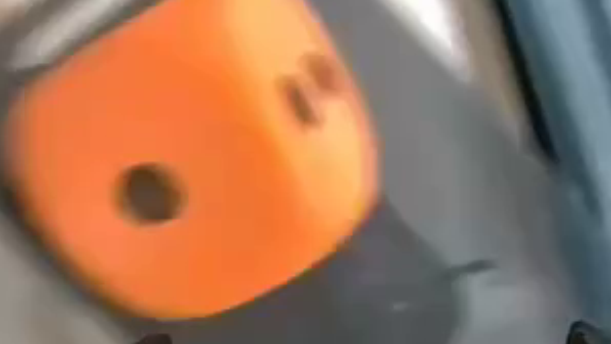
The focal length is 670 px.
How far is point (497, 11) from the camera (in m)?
0.35
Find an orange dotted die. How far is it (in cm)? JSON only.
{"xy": [193, 158], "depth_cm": 16.9}
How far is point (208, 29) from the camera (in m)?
0.17
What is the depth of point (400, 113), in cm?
28.7
